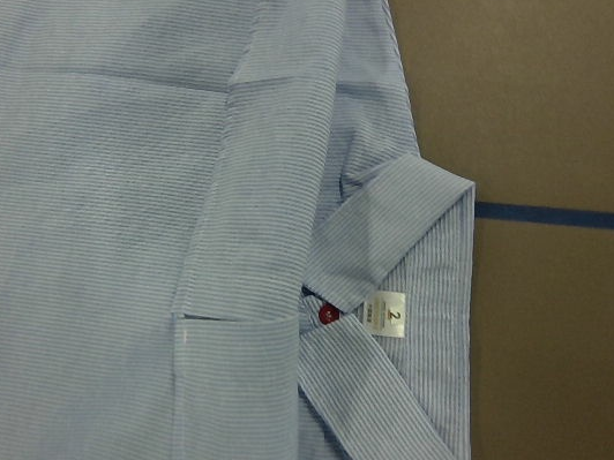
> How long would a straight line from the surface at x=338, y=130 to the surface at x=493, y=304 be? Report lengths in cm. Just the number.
13.8
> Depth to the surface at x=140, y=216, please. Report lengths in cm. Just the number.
33.7
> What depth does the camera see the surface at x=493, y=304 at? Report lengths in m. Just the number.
0.311
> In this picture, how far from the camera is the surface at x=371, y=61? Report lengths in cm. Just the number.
33.8
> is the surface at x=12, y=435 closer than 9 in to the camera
No
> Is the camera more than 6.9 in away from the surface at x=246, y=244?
Yes
